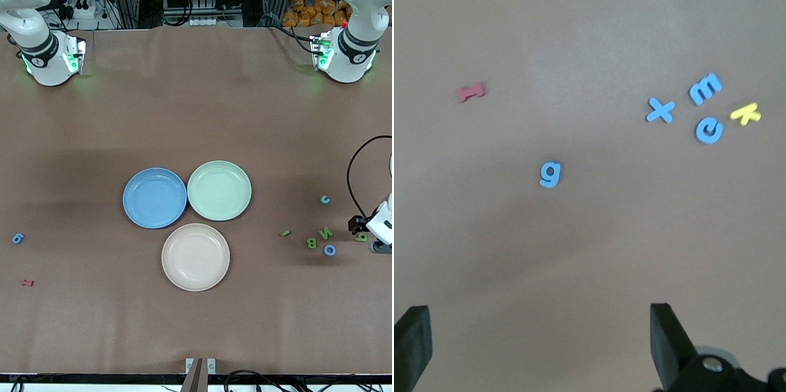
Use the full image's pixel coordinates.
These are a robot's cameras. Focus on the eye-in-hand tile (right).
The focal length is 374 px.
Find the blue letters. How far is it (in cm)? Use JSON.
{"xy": [660, 111], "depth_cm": 46.5}
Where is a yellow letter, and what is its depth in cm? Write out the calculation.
Position in the image: (744, 115)
Opposite edges: (731, 120), (758, 111)
Size in pixels = √((758 − 731)² + (120 − 111)²) = 28 px
Physical size ≈ 3.5 cm
Depth = focal length × physical size / size in pixels = 374 × 3.5 / 28 = 46.8 cm
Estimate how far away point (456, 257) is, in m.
0.510
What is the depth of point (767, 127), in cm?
47.2
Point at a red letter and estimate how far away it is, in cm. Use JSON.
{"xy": [471, 92], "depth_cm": 46.9}
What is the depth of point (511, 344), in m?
0.532
